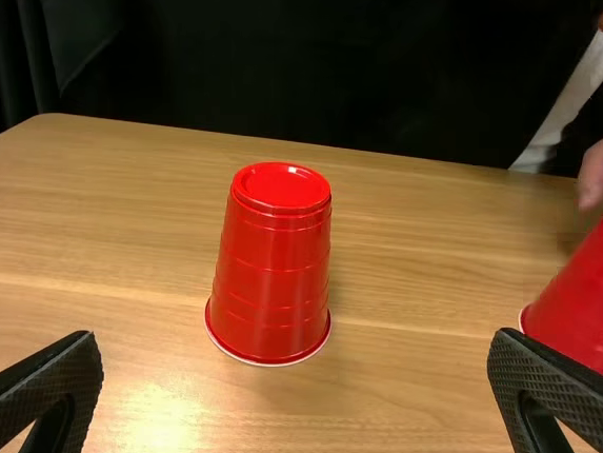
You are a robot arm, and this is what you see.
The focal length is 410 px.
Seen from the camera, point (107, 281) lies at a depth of 32.1 cm.
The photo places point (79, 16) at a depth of 58.7 cm.
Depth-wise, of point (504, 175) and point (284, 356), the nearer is point (284, 356).
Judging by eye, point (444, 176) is 57.3 cm from the camera.
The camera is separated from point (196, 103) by 64.8 cm.
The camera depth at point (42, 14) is 58.9 cm.
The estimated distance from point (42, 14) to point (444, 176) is 63.5 cm.
